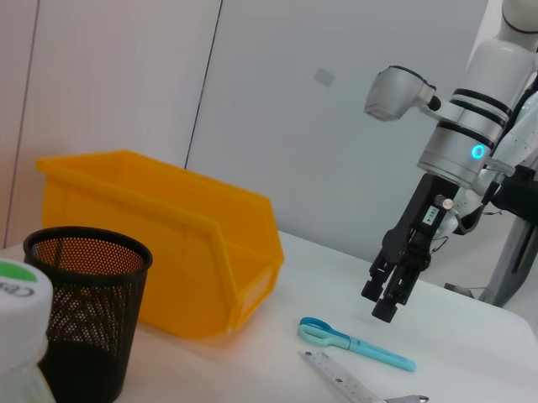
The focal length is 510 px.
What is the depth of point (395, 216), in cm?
84.5
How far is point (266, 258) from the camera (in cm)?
54.9
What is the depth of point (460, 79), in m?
0.77
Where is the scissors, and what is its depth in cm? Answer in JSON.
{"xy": [353, 342], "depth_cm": 53.6}
